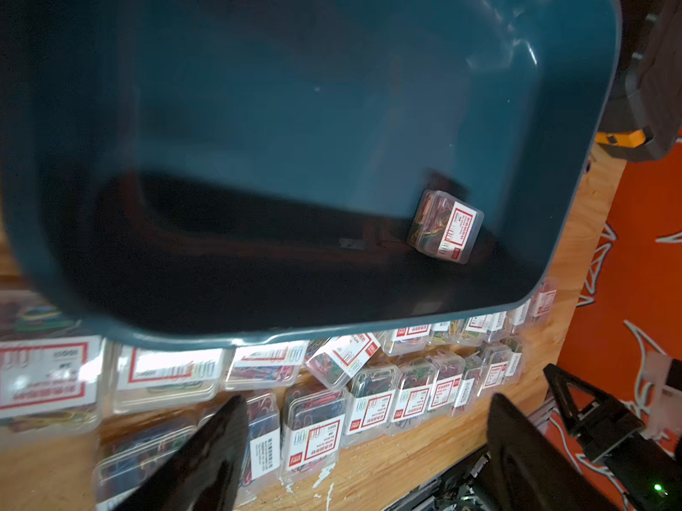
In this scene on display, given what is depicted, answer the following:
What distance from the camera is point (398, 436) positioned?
1.146ft

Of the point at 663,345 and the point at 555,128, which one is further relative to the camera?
the point at 663,345

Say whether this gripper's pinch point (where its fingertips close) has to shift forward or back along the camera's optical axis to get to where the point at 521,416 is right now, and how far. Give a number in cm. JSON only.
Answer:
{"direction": "back", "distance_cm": 1.9}

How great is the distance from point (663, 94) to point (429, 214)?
1.152 feet

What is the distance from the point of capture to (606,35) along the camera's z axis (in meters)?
0.21

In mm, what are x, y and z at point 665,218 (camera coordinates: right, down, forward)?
(619, -66, 488)

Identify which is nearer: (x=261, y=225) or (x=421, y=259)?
(x=261, y=225)

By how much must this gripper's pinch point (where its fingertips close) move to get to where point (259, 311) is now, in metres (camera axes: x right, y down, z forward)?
(-0.050, -0.022, 0.054)

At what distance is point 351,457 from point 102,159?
0.32m

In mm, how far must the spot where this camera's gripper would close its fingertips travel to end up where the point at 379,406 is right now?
196

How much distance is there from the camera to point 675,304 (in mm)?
481

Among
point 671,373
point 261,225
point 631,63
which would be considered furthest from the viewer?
point 671,373

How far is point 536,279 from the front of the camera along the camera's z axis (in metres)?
0.27

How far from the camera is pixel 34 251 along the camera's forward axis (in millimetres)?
92

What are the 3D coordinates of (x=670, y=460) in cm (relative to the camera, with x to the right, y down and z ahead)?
(35.9, 21.0, 28.4)

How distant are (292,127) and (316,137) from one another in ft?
0.06

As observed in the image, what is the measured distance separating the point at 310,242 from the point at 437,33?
17.6 cm

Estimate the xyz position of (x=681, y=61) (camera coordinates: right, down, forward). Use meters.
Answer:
(0.412, -0.221, 0.301)

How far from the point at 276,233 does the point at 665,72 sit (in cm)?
46.3

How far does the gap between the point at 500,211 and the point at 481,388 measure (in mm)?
224

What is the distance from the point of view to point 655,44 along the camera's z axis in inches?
10.17

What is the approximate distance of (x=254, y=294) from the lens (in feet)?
0.53

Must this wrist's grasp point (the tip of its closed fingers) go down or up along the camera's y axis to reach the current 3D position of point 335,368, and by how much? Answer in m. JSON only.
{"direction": "down", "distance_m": 0.036}

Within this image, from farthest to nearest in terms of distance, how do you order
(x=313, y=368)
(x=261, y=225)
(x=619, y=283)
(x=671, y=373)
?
1. (x=619, y=283)
2. (x=671, y=373)
3. (x=313, y=368)
4. (x=261, y=225)

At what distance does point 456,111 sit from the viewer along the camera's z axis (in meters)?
0.24

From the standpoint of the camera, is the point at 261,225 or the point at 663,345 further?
the point at 663,345

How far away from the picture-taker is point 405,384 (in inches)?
11.21
